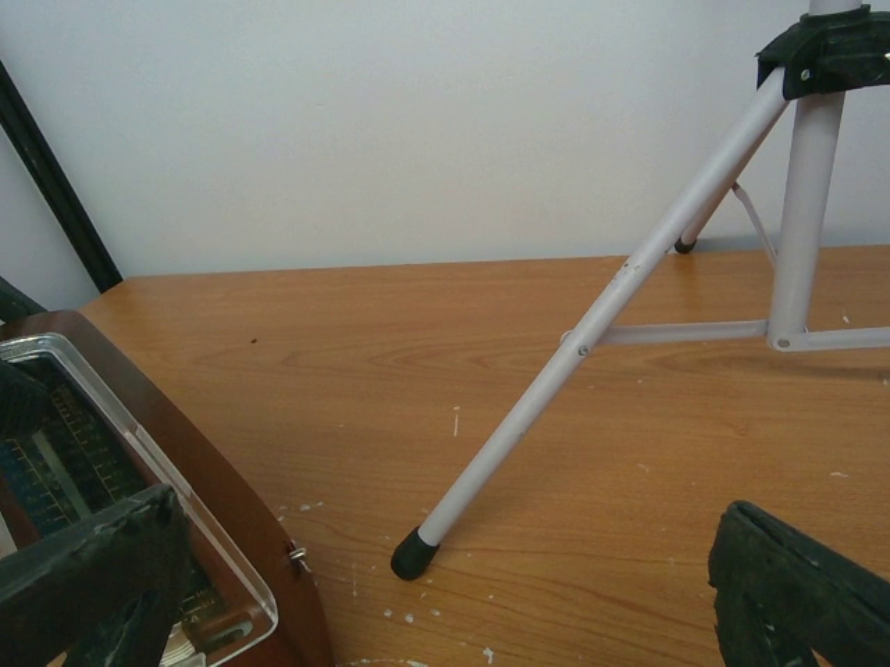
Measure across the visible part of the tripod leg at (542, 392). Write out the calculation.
True size ≈ 29.8 cm
Edges: (399, 574), (780, 91)
Size in pixels = √((780 − 399)² + (574 − 91)²) = 615 px
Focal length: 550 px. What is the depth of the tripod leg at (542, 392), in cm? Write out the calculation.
Distance = focal length × true size / size in pixels = 550 × 29.8 / 615 = 26.7 cm
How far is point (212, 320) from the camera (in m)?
0.640
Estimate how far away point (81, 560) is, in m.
0.070
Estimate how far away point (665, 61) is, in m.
0.478
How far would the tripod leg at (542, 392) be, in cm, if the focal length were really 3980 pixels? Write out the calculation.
Distance = focal length × true size / size in pixels = 3980 × 29.8 / 615 = 192.9 cm
